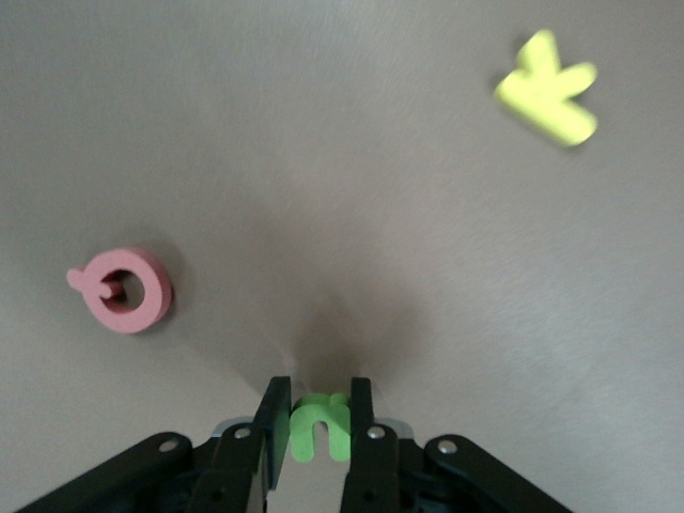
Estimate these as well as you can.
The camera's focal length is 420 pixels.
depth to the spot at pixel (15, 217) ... 16.4 centimetres
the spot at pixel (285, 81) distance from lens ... 14.6 centimetres
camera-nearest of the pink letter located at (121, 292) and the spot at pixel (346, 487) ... The spot at pixel (346, 487)
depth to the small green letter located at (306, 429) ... 15.5 centimetres
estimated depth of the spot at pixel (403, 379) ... 16.1 centimetres
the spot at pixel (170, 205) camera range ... 15.7 centimetres
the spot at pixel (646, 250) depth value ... 14.5 centimetres
